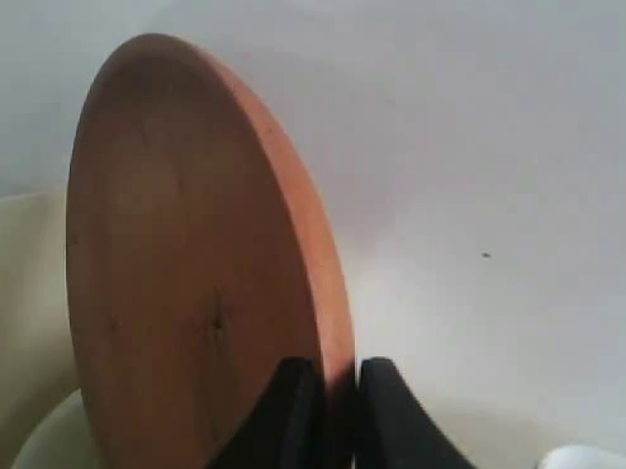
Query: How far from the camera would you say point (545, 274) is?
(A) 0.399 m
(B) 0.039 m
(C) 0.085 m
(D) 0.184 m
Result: (D)
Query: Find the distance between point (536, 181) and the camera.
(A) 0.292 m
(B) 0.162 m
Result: (B)
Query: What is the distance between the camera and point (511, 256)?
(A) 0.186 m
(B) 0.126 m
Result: (A)
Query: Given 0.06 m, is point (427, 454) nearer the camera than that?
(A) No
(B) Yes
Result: (A)
